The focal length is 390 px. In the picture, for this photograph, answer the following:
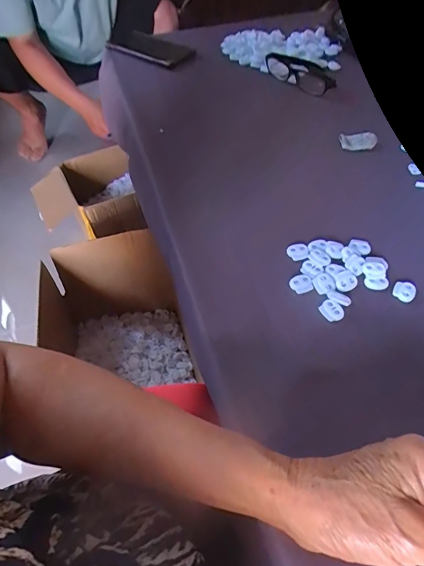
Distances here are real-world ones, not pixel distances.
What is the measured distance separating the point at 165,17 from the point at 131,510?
151.1 cm

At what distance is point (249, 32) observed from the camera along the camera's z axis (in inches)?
30.21

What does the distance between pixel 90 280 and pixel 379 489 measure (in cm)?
71.3

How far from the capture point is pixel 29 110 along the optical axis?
1462mm

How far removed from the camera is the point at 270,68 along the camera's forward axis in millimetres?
679

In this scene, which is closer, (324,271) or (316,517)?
(316,517)

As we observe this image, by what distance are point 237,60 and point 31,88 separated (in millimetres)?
1005

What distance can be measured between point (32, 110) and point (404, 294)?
59.72 inches

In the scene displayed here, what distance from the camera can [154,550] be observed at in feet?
0.902

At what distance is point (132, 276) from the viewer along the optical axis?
847 mm

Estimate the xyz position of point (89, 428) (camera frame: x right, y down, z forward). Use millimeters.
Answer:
(-79, 94, 255)

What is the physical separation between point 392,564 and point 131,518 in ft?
0.602

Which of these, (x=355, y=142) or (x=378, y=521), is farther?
(x=355, y=142)

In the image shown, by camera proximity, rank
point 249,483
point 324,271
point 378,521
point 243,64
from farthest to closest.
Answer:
point 243,64 → point 324,271 → point 249,483 → point 378,521

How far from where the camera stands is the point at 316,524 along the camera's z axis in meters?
0.203

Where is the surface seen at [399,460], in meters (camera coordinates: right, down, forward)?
(0.101, 0.095, 0.211)

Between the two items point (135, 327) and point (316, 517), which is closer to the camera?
point (316, 517)

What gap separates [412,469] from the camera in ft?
0.679

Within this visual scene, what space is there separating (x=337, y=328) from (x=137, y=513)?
22.6 cm

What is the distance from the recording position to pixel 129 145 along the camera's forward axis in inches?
24.82

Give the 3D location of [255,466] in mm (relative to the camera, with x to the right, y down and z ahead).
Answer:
(25, 104, 225)

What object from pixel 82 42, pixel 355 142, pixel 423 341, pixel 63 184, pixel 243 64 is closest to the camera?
pixel 423 341

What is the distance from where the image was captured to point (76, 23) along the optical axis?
1252 millimetres
